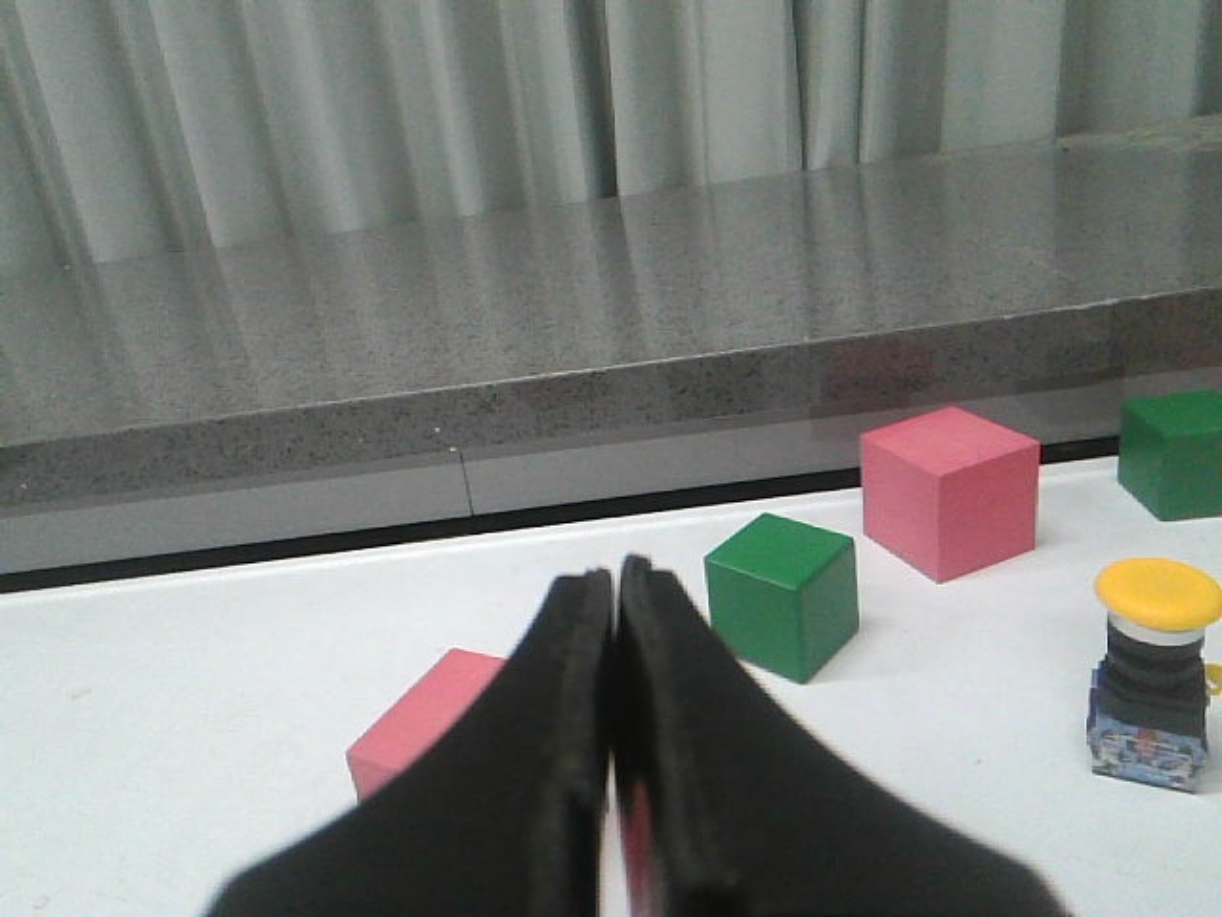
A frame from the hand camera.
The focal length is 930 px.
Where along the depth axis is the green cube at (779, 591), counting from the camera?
It's roughly 394 millimeters from the lens.

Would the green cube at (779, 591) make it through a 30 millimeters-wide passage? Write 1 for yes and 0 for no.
0

